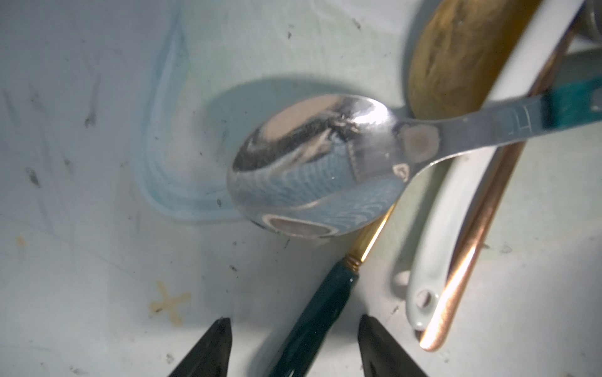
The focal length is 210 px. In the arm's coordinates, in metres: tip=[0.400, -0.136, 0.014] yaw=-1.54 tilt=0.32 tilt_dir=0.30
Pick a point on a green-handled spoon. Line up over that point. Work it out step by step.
Green-handled spoon: pixel (332, 291)
Where the gripper would land: (296, 314)
Offset right in the picture ≈ 0.015 m
Offset up in the picture ≈ 0.013 m
Picture right, in the arm's axes = (cos(yaw), sin(yaw)) = (cos(-1.54), sin(-1.54)) = (0.031, -1.000)
Picture up, in the arm's axes = (-sin(yaw), cos(yaw)) = (1.000, 0.031)
Move = offset right × picture right + offset up × picture up = 0.015 × (0.031, -1.000) + 0.013 × (1.000, 0.031) = (0.013, -0.015) m
New position = tip + move = (0.400, -0.136) + (0.013, -0.015) = (0.413, -0.151) m
Length of the move = √(0.013² + (-0.015)²) = 0.01985 m
Already lined up (within 0.02 m)? 0.01985 < 0.02, so yes
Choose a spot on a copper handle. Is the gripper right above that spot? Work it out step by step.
Copper handle: pixel (472, 244)
Where the gripper would land: (296, 314)
Offset right in the picture ≈ 0.068 m
Offset up in the picture ≈ 0.034 m
Picture right, in the arm's axes = (cos(yaw), sin(yaw)) = (cos(-1.54), sin(-1.54)) = (0.031, -1.000)
Picture up, in the arm's axes = (-sin(yaw), cos(yaw)) = (1.000, 0.031)
Move = offset right × picture right + offset up × picture up = 0.068 × (0.031, -1.000) + 0.034 × (1.000, 0.031) = (0.036, -0.067) m
New position = tip + move = (0.400, -0.136) + (0.036, -0.067) = (0.436, -0.203) m
Length of the move = √(0.036² + (-0.067)²) = 0.076 m
Lined up (within 0.02 m)? 0.076 ≥ 0.02, so no
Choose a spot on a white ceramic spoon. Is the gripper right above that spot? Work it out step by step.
White ceramic spoon: pixel (435, 234)
Where the gripper would land: (296, 314)
Offset right in the picture ≈ 0.054 m
Offset up in the picture ≈ 0.037 m
Picture right, in the arm's axes = (cos(yaw), sin(yaw)) = (cos(-1.54), sin(-1.54)) = (0.031, -1.000)
Picture up, in the arm's axes = (-sin(yaw), cos(yaw)) = (1.000, 0.031)
Move = offset right × picture right + offset up × picture up = 0.054 × (0.031, -1.000) + 0.037 × (1.000, 0.031) = (0.039, -0.053) m
New position = tip + move = (0.400, -0.136) + (0.039, -0.053) = (0.439, -0.189) m
Length of the move = √(0.039² + (-0.053)²) = 0.066 m
Lined up (within 0.02 m)? 0.066 ≥ 0.02, so no
